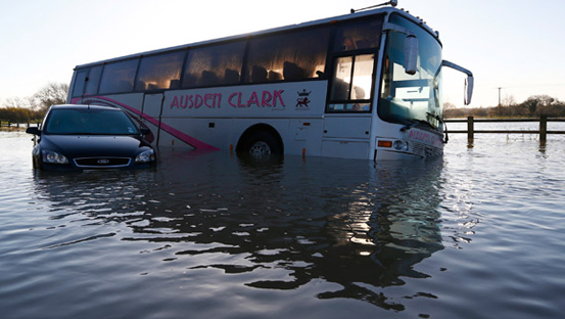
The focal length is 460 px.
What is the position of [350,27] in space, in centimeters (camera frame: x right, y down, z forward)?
(145, -281, 977)

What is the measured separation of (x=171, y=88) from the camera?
45.7 feet

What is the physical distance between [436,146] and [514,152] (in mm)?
4559

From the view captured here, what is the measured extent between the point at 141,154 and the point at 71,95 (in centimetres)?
1185

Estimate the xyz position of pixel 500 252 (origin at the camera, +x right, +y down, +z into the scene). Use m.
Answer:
(1.54, 0.65, 3.30)

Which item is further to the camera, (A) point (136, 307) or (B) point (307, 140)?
(B) point (307, 140)

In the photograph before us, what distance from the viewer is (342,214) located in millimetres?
4640

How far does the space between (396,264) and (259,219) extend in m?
1.72

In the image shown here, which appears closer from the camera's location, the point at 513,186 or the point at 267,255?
the point at 267,255

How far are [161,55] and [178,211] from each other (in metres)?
10.5

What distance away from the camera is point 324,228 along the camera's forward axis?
13.1ft

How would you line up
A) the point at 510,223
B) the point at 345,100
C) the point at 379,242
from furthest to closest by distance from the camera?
the point at 345,100
the point at 510,223
the point at 379,242

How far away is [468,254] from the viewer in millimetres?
3219

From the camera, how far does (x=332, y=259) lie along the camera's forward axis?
10.1 feet

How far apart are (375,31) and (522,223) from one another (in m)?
5.99

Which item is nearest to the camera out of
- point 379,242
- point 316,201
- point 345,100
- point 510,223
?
point 379,242

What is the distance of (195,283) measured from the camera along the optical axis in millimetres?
2572

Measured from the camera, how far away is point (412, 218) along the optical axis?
4457 mm

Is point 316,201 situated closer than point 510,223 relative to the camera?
No

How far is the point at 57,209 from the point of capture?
192 inches

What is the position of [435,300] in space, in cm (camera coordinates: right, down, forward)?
(77, 71, 235)

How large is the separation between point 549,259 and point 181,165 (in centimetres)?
765

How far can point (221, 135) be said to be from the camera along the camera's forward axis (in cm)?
1246
